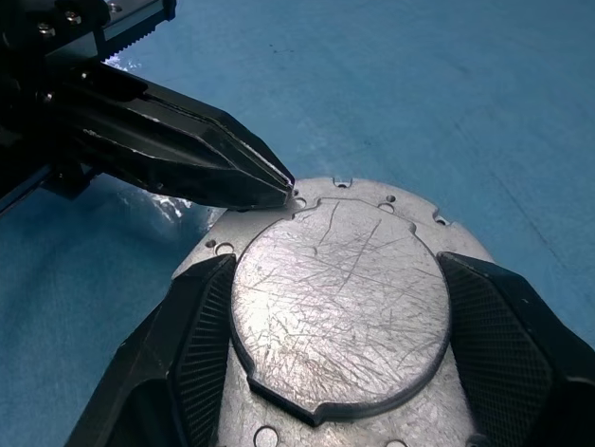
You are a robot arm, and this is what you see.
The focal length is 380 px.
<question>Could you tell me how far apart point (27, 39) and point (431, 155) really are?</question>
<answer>About 16.2 cm.</answer>
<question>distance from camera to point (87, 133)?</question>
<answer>About 10.2 cm.</answer>
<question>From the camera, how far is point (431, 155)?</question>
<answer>About 18.3 cm.</answer>
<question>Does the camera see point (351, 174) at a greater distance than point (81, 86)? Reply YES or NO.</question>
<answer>YES.</answer>
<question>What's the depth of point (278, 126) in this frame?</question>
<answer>About 19.1 cm.</answer>
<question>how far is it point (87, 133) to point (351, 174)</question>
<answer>About 11.0 cm.</answer>
